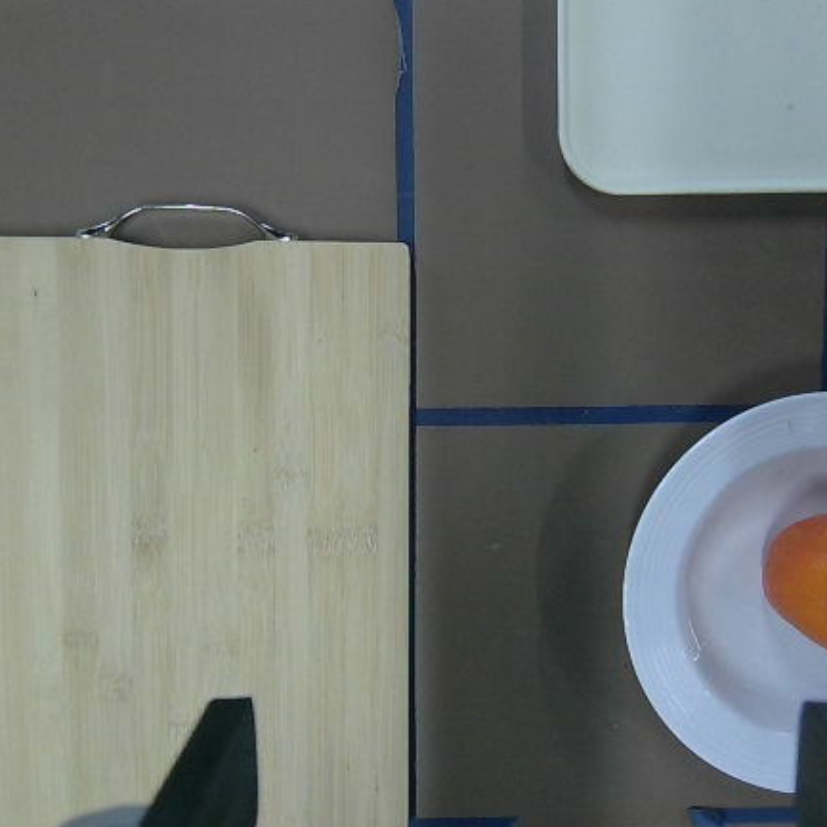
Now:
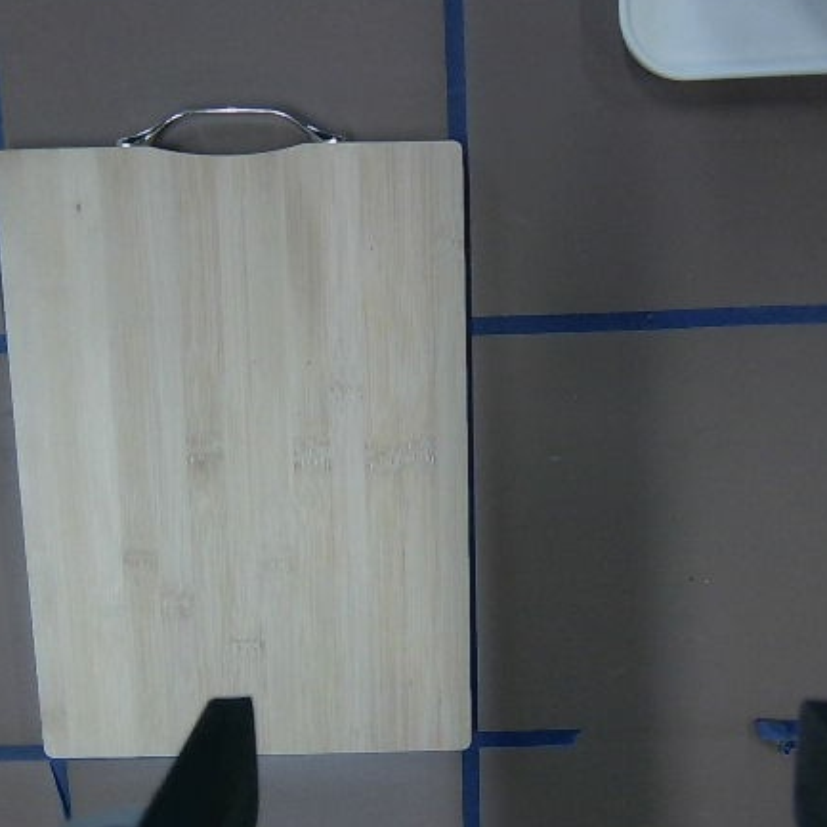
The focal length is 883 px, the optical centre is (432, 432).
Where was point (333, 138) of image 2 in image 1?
[286, 236]
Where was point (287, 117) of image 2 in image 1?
[242, 215]
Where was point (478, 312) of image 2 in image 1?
[422, 404]
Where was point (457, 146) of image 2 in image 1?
[404, 247]
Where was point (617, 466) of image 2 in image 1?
[555, 556]
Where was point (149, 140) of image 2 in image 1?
[108, 232]
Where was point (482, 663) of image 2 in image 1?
[420, 749]
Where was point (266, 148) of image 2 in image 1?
[221, 243]
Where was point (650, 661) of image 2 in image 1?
[585, 749]
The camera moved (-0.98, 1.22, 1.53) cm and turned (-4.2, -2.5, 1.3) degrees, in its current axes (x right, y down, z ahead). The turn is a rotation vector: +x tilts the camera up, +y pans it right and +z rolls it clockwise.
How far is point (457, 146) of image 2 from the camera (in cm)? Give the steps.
Match in image 1: (404, 247)
Lens distortion: small
Corrected for the turn = (404, 247) rotated by (4.2, 2.5, -1.3) degrees = (437, 179)
Parallax in y = 179 - 146 = 33 px
Pixels from centre = 179 - 432 = -253 px
Depth = (focal length * move down - pixels from centre * move ahead) / parallax = (883 * 1.22 - (-253) * 1.53) / 33 = (1077.26 - (-387.09)) / 33 = 1464.35 / 33 = 44.4 cm
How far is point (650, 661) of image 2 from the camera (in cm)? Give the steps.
Match in image 1: (585, 749)
Lens distortion: small
Corrected for the turn = (585, 749) rotated by (4.2, 2.5, -1.3) degrees = (627, 676)
Parallax in x = 627 - 650 = -23 px
Pixels from centre = 627 - 432 = 195 px
Depth = (focal length * move right - pixels from centre * move ahead) / parallax = (883 * (-0.98) - 195 * 1.53) / (-23) = (-865.34 - 298.35) / (-23) = -1163.69 / (-23) = 50.6 cm
